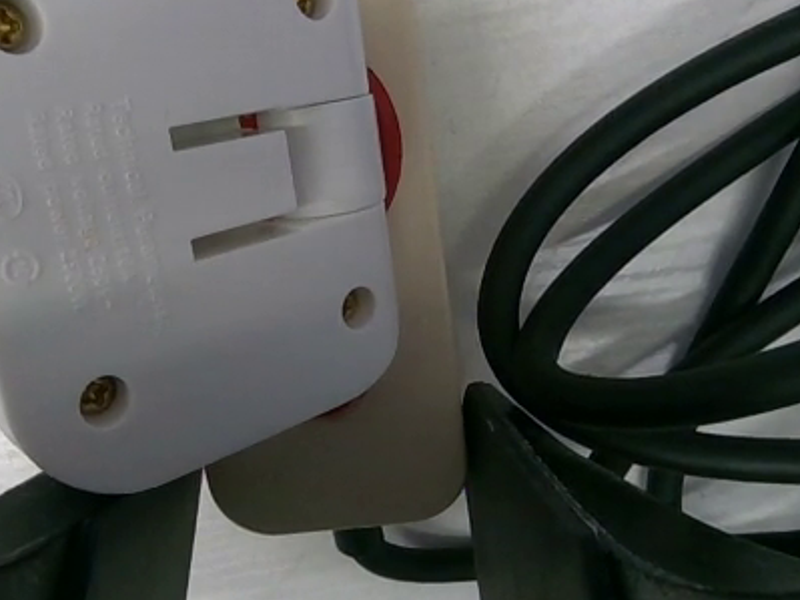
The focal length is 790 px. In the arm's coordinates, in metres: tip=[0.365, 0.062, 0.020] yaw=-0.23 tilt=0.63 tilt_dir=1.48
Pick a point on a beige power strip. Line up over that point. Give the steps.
Beige power strip: at (379, 464)
Spot straight below the gripper: (333, 402)
Error right in the picture ≈ 0.009 m
Error up in the picture ≈ -0.001 m
Picture right, in the arm's axes = (cos(yaw), sin(yaw)) = (cos(-0.23), sin(-0.23)) = (0.974, -0.228)
Picture up, in the arm's axes = (-sin(yaw), cos(yaw)) = (0.228, 0.974)
Move = error right * picture right + error up * picture up = 0.009 * (0.974, -0.228) + (-0.001) * (0.228, 0.974) = (0.009, -0.003) m
Target = tip + move = (0.365, 0.062) + (0.009, -0.003) = (0.374, 0.059) m
Distance to move = sqrt(0.009^2 + (-0.003)^2) = 0.009 m
Lined up to begin with (within 0.02 m)? 0.009 < 0.02, so yes
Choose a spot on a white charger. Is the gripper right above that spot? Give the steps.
White charger: at (127, 65)
Spot straight below the gripper: (333, 402)
Error right in the picture ≈ -0.015 m
Error up in the picture ≈ 0.059 m
Picture right, in the arm's axes = (cos(yaw), sin(yaw)) = (cos(-0.23), sin(-0.23)) = (0.974, -0.228)
Picture up, in the arm's axes = (-sin(yaw), cos(yaw)) = (0.228, 0.974)
Move = error right * picture right + error up * picture up = -0.015 * (0.974, -0.228) + 0.059 * (0.228, 0.974) = (-0.001, 0.061) m
Target = tip + move = (0.365, 0.062) + (-0.001, 0.061) = (0.364, 0.123) m
Distance to move = sqrt((-0.001)^2 + 0.061^2) = 0.061 m
Lined up (within 0.02 m)? 0.061 >= 0.02, so no
